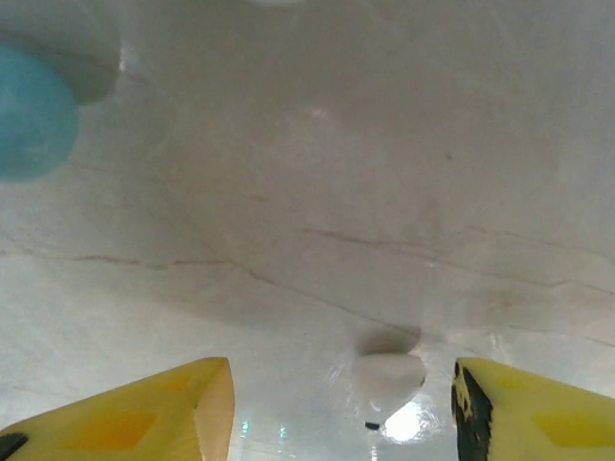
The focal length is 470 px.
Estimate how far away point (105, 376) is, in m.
0.118
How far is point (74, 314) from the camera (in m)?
0.097
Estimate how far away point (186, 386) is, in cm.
7.8
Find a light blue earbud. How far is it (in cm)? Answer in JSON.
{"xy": [17, 108], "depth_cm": 4.8}
